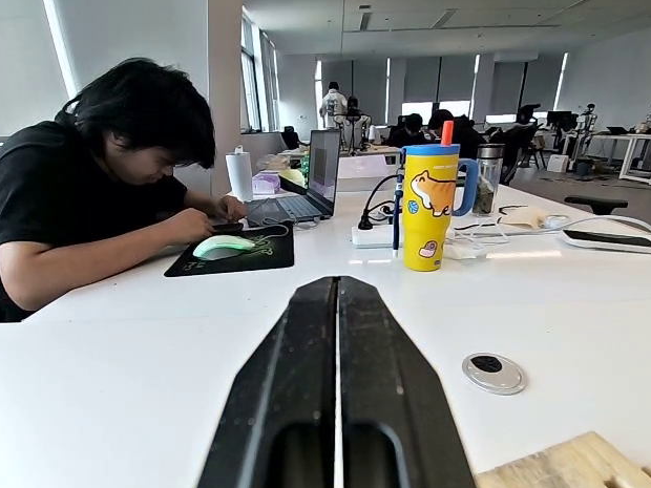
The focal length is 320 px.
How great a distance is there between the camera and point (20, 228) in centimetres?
54.4

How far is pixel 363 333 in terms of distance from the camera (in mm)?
65

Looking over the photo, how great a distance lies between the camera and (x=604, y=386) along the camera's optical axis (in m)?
0.285

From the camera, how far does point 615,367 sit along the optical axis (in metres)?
0.307

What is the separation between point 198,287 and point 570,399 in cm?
51.2

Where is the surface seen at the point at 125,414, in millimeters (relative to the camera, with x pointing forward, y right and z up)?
(288, -183, -156)

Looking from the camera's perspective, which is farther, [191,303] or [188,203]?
[188,203]

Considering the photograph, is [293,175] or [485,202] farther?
[293,175]

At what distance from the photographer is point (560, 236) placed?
68.4cm

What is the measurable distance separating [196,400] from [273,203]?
84.7cm

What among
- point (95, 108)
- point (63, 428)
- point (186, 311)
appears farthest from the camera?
point (95, 108)

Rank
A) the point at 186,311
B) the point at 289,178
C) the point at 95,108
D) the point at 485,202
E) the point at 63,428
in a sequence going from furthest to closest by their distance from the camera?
the point at 289,178 > the point at 485,202 > the point at 95,108 > the point at 186,311 > the point at 63,428

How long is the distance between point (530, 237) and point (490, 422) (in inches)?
21.87

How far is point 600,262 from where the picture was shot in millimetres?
549

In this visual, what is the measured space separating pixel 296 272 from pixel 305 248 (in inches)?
5.31

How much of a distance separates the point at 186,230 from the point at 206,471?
2.306 ft

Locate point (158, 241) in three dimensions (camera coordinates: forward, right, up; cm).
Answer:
(65.1, -33.6, 0.3)

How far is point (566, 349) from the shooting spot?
1.108 feet

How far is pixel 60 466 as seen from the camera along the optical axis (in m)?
0.239

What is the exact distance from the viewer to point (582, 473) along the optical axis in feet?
0.621

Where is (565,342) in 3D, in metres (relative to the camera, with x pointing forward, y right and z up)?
(0.350, 0.273, -0.112)

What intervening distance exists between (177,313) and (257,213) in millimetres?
547
